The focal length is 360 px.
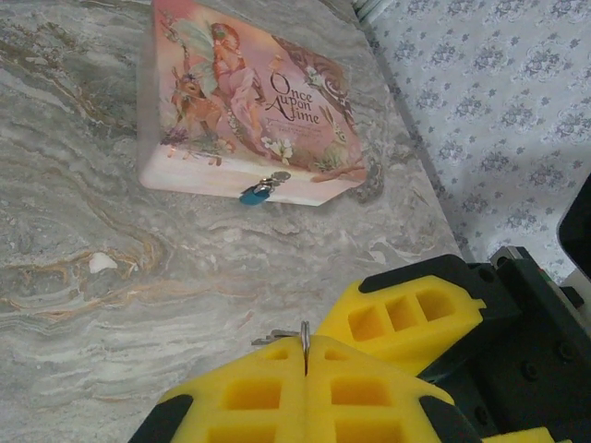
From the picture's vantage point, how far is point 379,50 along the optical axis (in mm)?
801

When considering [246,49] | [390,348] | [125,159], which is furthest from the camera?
[246,49]

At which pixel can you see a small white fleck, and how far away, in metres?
[102,263], 0.315 metres

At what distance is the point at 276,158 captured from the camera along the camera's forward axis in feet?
1.19

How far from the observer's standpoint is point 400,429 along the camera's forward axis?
5.7cm

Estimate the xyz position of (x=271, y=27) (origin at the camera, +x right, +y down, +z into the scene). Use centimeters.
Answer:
(-4.4, -30.6, 56.6)

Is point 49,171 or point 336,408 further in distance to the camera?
point 49,171

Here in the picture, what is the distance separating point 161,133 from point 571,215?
28.1 centimetres

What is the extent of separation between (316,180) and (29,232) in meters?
0.27

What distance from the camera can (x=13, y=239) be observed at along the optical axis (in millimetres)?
284

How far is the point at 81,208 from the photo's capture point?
32.0cm

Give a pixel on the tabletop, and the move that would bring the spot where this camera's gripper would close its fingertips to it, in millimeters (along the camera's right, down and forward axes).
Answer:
[92, 305], offset (-175, 34, 208)

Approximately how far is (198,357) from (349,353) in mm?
296

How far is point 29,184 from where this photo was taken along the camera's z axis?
0.30 m

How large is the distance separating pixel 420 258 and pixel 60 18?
566 mm

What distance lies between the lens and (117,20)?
1.328 feet

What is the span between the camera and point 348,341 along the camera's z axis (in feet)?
0.36

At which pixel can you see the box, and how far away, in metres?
(249, 101), 0.367 metres

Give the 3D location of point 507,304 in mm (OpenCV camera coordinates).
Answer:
(67, 26, 116)

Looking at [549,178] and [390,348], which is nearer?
[390,348]

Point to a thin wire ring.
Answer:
[305, 334]
